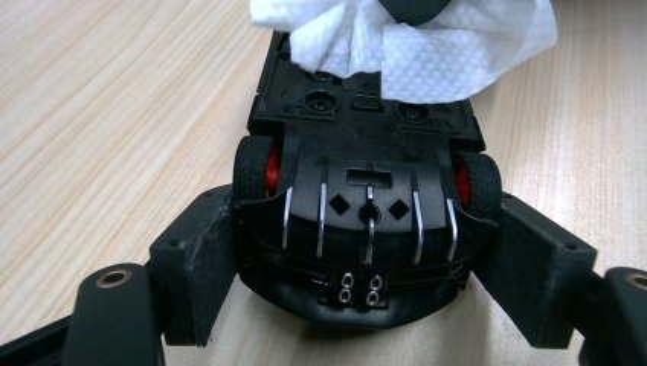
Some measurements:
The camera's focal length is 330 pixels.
Find which of the spot at (461, 93) and the spot at (214, 269) lies farther from the camera.
Answer:
The spot at (461, 93)
Give the depth of the spot at (586, 229) relative to the camera. (in cm)
Answer:
10.8 centimetres
The spot at (629, 57) and the black toy car at (359, 199): which one is nearer to the camera?
Answer:
The black toy car at (359, 199)
Estimate depth: the spot at (235, 69). (in cm)
Answer:
17.1 centimetres
how far is the black toy car at (359, 199) from the spot at (252, 234) in real life
(in cm)
Answer:
2.7 centimetres
Tell me the distance from the viewpoint to the spot at (559, 334). (in cm)
Answer:
6.7 centimetres
Distance of the spot at (252, 234) from camera < 20 centimetres? (yes/no)
Answer:
Yes
